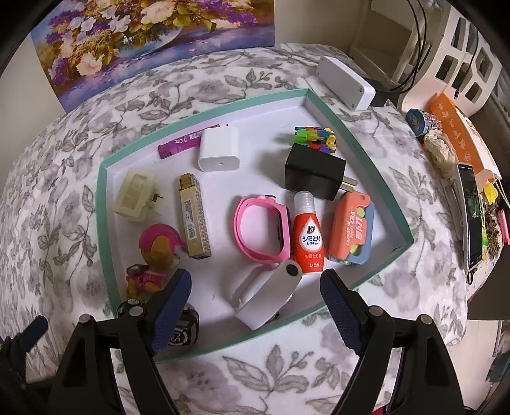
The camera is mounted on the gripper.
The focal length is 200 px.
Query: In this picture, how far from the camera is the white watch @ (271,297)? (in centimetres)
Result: ~12.2 centimetres
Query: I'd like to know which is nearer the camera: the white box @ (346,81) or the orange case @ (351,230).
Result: the orange case
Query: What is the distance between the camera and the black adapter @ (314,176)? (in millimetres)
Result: ~155 millimetres
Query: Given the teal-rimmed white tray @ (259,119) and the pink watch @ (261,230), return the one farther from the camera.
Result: the teal-rimmed white tray
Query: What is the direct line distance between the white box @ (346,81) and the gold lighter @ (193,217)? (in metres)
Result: ~0.287 metres
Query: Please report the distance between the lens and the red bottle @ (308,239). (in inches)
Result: ~6.2 inches
